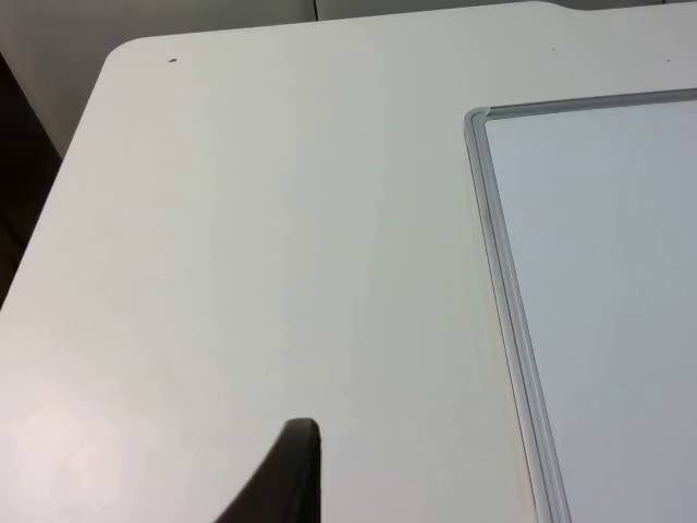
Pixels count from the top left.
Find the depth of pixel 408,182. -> 562 millimetres
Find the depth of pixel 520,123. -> 589 millimetres
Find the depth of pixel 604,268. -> 477 millimetres
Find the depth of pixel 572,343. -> 440 millimetres
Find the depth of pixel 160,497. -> 401 millimetres
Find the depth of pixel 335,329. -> 470 millimetres
